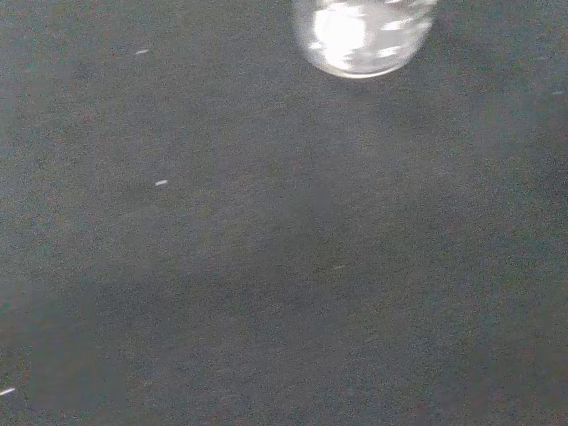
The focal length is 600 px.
Question: For this image, determine the depth of the surface at (66, 157). Tell me briefly.
Answer: It's 21.4 cm away.

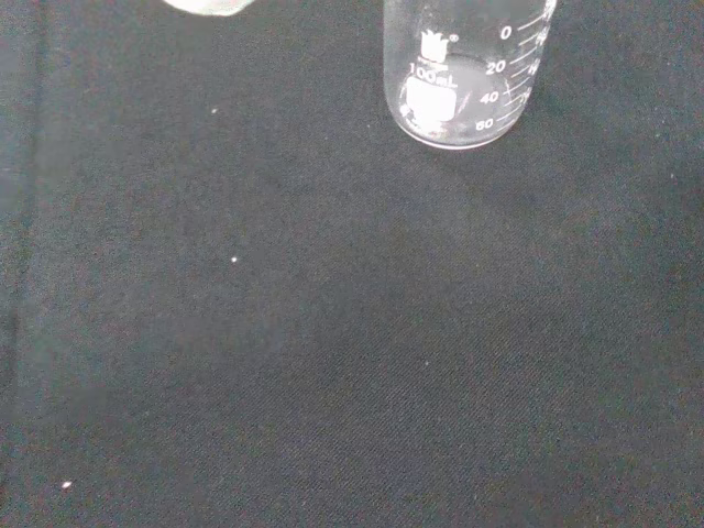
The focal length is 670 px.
Question: For this image, determine the depth of the surface at (308, 194). Tell me briefly.
Answer: It's 22.4 cm away.

